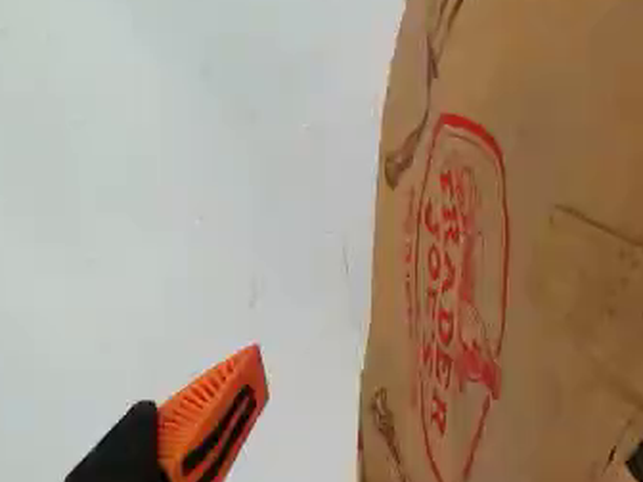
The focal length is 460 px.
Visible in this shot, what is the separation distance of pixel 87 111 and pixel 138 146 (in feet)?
0.16

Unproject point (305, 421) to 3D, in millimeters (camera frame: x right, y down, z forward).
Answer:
(-14, 169, 440)

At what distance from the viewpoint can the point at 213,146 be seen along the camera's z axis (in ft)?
1.31

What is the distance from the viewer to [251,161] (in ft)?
1.28

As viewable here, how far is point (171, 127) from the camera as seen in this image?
0.41m

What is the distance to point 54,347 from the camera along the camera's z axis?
1.696 ft

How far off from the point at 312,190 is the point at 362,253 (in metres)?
0.06

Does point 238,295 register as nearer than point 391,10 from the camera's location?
No

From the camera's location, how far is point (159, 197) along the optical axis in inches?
16.90

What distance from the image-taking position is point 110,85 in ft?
1.37

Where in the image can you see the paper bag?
(586,132)

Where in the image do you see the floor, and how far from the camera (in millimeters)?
(52, 132), 449 millimeters

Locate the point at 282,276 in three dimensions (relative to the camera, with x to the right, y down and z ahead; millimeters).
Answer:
(-30, 30, 408)

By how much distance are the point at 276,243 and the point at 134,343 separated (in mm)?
180

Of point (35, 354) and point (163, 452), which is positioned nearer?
point (163, 452)

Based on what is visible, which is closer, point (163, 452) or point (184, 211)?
point (163, 452)

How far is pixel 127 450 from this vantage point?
0.14m

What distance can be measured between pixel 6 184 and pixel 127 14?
0.630 feet

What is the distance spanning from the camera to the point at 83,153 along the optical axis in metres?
0.44
